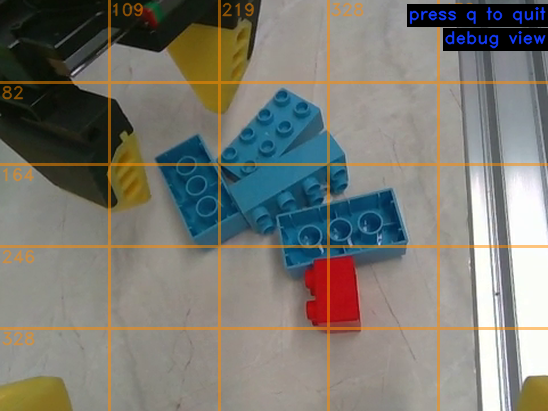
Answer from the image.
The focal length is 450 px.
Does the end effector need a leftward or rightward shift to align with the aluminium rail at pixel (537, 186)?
Should be right.
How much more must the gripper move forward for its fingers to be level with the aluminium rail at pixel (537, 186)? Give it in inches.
Estimated 6.5 inches.
